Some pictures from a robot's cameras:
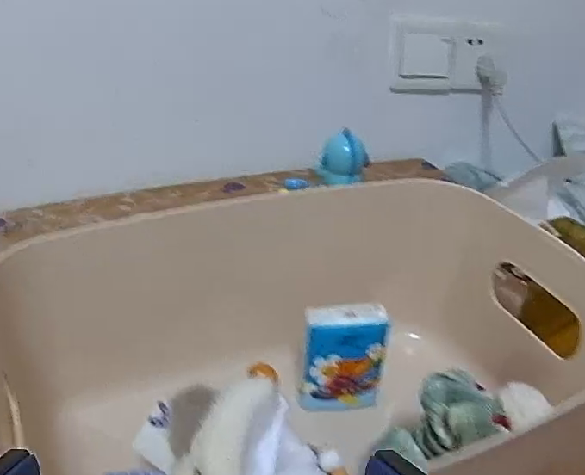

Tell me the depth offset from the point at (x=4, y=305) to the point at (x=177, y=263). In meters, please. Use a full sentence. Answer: The point at (x=177, y=263) sits deeper in the scene than the point at (x=4, y=305), by 0.061m.
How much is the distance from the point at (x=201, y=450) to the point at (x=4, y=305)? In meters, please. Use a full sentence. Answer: In the real scene, the point at (x=201, y=450) and the point at (x=4, y=305) are separated by 0.125m, point to point.
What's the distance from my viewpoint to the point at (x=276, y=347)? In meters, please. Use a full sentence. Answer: The distance between the lens and the point at (x=276, y=347) is 0.412m.
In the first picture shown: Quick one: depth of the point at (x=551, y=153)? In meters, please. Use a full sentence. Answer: Seen from the camera, the point at (x=551, y=153) lies at a depth of 0.908m.
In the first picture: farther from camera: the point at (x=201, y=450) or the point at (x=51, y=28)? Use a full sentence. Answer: Between the point at (x=51, y=28) and the point at (x=201, y=450), the one that lies farther from the camera is the point at (x=51, y=28).
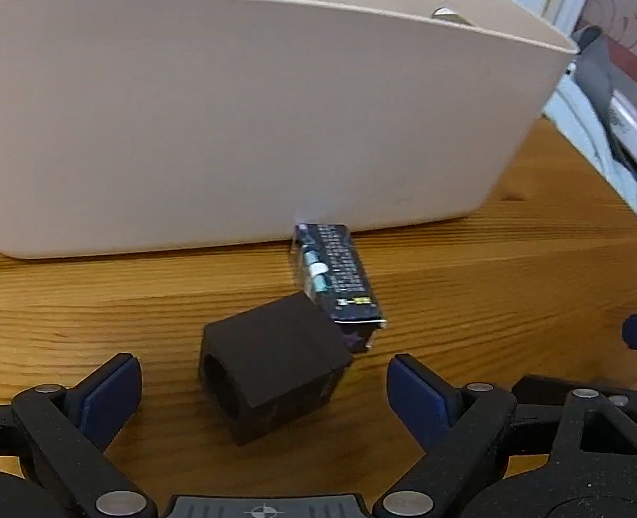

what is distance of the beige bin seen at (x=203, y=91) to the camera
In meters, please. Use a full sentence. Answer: From where the picture was taken, the beige bin seen at (x=203, y=91) is about 0.138m away.
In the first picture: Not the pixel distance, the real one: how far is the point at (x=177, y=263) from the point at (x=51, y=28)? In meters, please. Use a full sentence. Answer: Measured point to point, the point at (x=177, y=263) and the point at (x=51, y=28) are 0.334m apart.
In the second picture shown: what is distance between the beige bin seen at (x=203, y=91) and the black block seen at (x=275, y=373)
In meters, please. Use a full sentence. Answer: Measured point to point, the beige bin seen at (x=203, y=91) and the black block seen at (x=275, y=373) are 0.086m apart.
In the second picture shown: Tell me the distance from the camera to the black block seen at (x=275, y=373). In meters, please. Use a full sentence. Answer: The black block seen at (x=275, y=373) has a depth from the camera of 0.138m.
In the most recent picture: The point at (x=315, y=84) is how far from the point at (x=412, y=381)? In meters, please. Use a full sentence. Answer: From the point at (x=412, y=381) to the point at (x=315, y=84) it is 0.095m.
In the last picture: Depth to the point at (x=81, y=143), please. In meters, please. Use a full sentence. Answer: The distance between the lens and the point at (x=81, y=143) is 0.138m.
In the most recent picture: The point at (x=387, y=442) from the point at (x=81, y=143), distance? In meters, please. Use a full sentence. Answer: The point at (x=387, y=442) and the point at (x=81, y=143) sit about 0.150m from each other.
